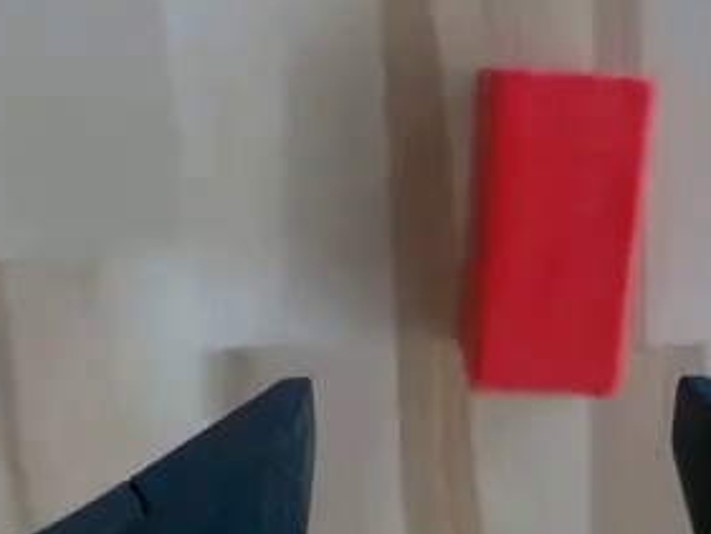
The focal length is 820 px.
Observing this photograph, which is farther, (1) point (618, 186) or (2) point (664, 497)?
(2) point (664, 497)

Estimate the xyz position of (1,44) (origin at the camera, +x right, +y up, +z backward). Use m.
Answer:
(-0.072, 0.045, -0.173)

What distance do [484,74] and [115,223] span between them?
0.085 m

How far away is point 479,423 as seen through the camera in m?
0.190

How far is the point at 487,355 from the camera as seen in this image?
0.507ft

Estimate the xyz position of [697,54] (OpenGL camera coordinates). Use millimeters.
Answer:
(72, 45, -168)

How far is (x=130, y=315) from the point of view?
0.186 metres

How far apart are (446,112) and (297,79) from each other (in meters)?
0.032

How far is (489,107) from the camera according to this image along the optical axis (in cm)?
15.1

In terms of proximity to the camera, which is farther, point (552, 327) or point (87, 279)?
point (87, 279)

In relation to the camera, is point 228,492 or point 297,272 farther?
point 297,272

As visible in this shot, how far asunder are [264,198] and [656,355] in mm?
95

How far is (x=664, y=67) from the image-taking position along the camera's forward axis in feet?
0.554

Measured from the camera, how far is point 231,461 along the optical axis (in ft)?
0.263

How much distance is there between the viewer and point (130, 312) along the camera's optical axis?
0.611 feet

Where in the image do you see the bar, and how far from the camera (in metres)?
(557,229), 0.148 metres

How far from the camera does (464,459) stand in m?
0.192

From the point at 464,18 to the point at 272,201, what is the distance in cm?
5.6
